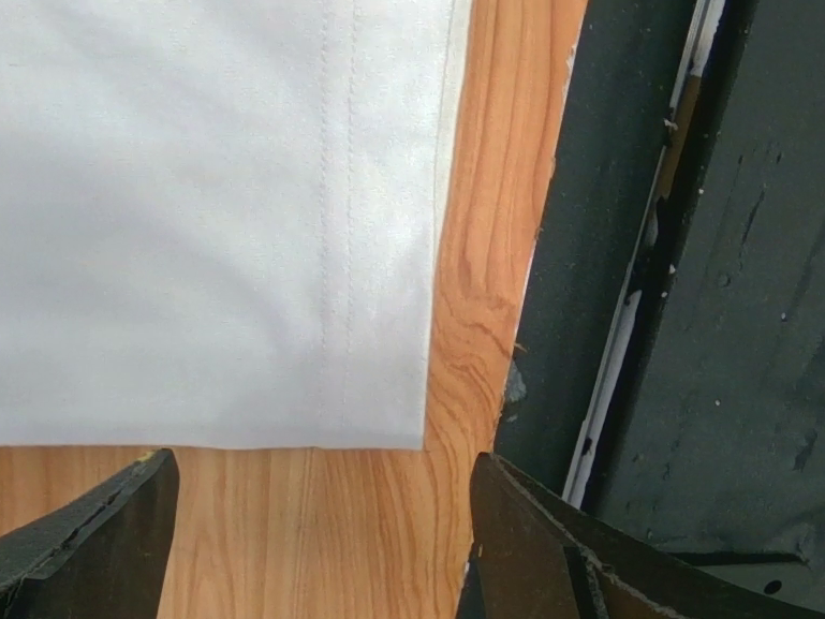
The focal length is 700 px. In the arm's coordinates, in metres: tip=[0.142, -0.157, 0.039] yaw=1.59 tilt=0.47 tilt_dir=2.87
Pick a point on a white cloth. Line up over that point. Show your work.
White cloth: at (34, 218)
Going straight down, the gripper lands at: (307, 405)
Gap right in the image ≈ -0.059 m
Gap up in the image ≈ 0.049 m
Image right, in the arm's axes = (cos(yaw), sin(yaw)) = (cos(1.59), sin(1.59)) = (-0.019, 1.000)
Image up, in the arm's axes = (-sin(yaw), cos(yaw)) = (-1.000, -0.019)
Move = gap right × image right + gap up × image up = -0.059 × (-0.019, 1.000) + 0.049 × (-1.000, -0.019) = (-0.048, -0.060) m
Target = tip + move = (0.142, -0.157) + (-0.048, -0.060) = (0.094, -0.217) m
Length of the move = √((-0.048)² + (-0.060)²) = 0.077 m
Lined up to begin with (within 0.02 m)? 0.077 ≥ 0.02, so no
